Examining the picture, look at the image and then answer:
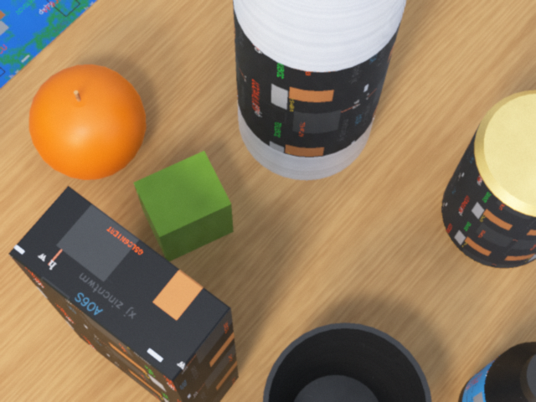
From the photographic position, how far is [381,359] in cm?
54.9

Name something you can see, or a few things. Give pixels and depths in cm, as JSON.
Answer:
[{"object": "block", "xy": [185, 206], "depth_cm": 57.4}]

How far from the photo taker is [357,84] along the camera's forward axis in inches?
20.33

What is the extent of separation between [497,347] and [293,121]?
7.53 inches

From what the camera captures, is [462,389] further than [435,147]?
No

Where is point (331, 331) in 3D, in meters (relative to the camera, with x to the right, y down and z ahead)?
(0.034, 0.070, 0.530)

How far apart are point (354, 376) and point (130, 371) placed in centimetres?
13.5

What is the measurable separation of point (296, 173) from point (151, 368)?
233 mm

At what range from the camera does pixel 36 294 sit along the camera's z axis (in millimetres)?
611

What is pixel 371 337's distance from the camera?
1.747ft

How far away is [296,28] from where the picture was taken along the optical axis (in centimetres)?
45.4

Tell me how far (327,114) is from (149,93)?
0.162 m

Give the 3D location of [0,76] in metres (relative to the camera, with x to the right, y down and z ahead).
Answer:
(-0.398, -0.185, 1.470)

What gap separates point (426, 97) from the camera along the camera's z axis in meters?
0.658

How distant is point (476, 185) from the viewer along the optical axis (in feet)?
1.770

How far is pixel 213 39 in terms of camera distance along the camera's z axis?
67.0 cm

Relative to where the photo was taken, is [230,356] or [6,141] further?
[6,141]

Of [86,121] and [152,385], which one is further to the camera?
[86,121]
